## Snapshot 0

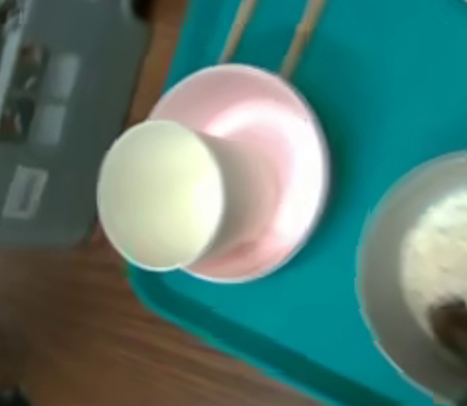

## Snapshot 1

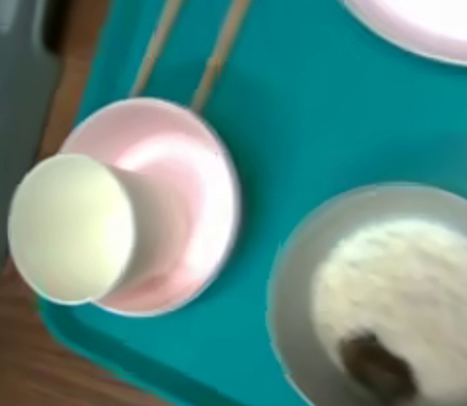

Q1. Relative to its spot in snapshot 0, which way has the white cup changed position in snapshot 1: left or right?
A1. Left.

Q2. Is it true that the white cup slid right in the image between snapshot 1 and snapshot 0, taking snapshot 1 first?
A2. Yes.

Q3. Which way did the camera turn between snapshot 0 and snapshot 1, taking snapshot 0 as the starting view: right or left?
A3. Right.

